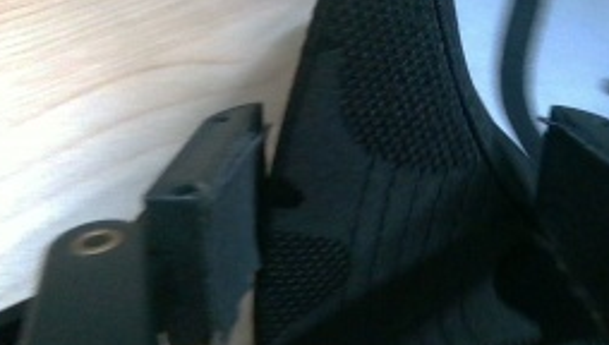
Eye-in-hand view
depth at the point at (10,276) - 5.3 inches
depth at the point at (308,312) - 4.2 inches
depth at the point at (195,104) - 6.3 inches
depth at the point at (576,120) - 3.5 inches
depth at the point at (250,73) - 6.6 inches
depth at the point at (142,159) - 6.0 inches
